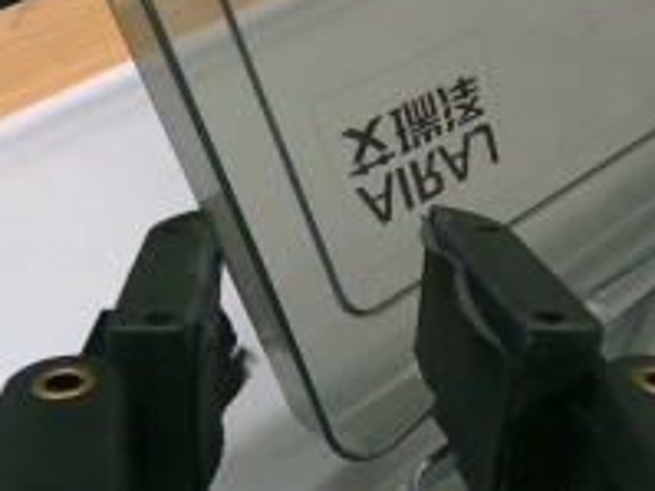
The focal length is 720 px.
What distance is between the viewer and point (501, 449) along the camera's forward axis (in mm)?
77

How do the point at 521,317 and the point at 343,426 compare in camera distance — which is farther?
the point at 343,426

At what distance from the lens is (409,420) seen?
10.2 cm

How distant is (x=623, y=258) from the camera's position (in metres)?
0.11

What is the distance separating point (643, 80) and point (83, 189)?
13.3 centimetres

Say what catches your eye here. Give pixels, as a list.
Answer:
- clear lid [567, 87]
- label [422, 153]

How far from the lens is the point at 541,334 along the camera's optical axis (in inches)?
2.91

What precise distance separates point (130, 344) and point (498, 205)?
6.5cm

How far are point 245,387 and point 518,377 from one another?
0.08m

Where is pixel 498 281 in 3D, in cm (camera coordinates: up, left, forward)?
(-0.4, -1.9, 8.3)

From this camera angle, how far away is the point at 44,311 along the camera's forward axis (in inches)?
6.36

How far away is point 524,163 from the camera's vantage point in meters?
0.12

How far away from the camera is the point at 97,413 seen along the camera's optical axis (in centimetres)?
6.5

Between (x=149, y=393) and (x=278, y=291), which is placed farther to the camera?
(x=278, y=291)

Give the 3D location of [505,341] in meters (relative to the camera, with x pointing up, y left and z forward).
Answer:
(-0.010, -0.019, 0.078)

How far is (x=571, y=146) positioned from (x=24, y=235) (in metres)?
0.13

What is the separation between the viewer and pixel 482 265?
0.283 feet

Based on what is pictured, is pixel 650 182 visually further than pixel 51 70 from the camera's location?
No
